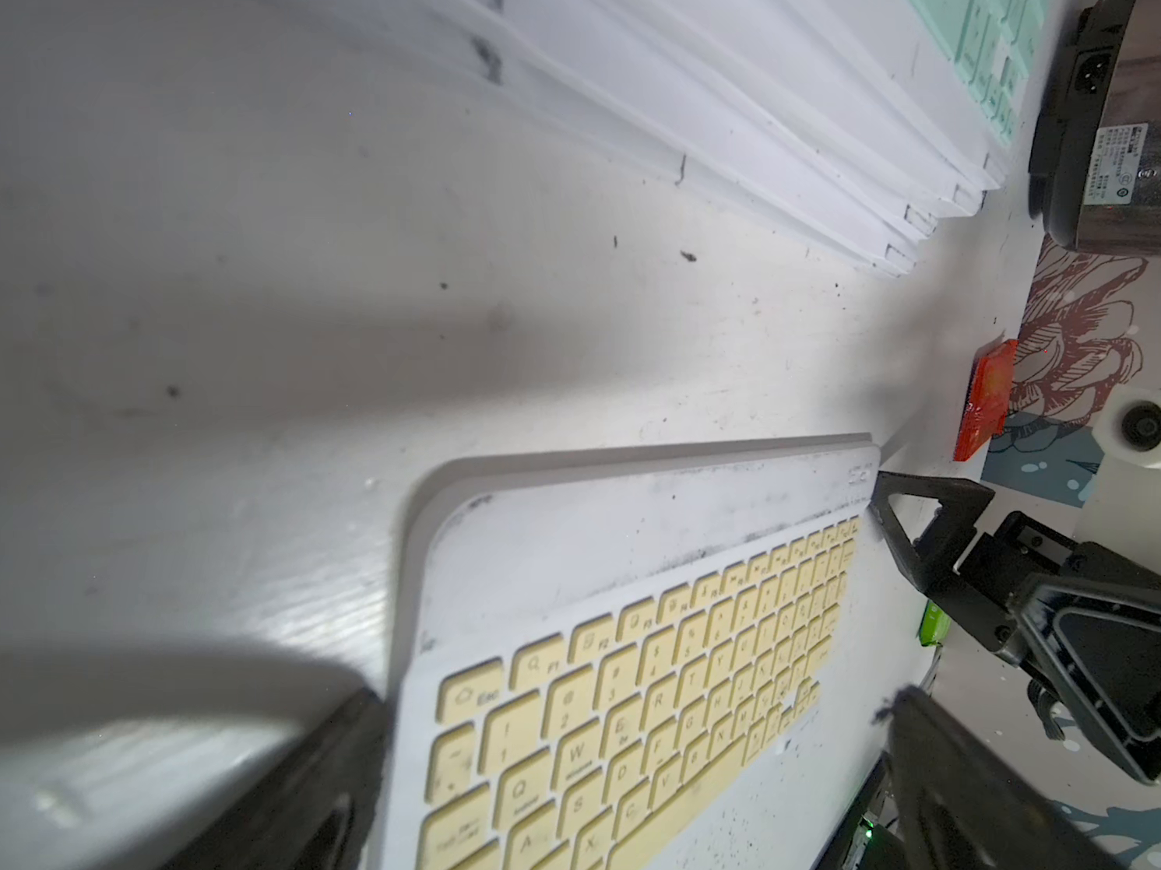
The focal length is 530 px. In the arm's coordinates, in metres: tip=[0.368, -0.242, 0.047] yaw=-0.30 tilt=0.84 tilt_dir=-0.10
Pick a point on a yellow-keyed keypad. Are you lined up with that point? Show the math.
Yellow-keyed keypad: pixel (597, 737)
Spot straight below the gripper: (532, 630)
Error right in the picture: about 0.018 m
Error up in the picture: about -0.044 m
Picture right, in the arm's axes = (cos(yaw), sin(yaw)) = (cos(-0.30), sin(-0.30)) = (0.955, -0.296)
Picture up, in the arm's axes = (-sin(yaw), cos(yaw)) = (0.296, 0.955)
Move = error right * picture right + error up * picture up = 0.018 * (0.955, -0.296) + (-0.044) * (0.296, 0.955) = (0.004, -0.047) m
Target = tip + move = (0.368, -0.242) + (0.004, -0.047) = (0.372, -0.289) m
Length of the move = sqrt(0.004^2 + (-0.047)^2) = 0.047 m
Lined up (within 0.02 m)? 0.047 >= 0.02, so no
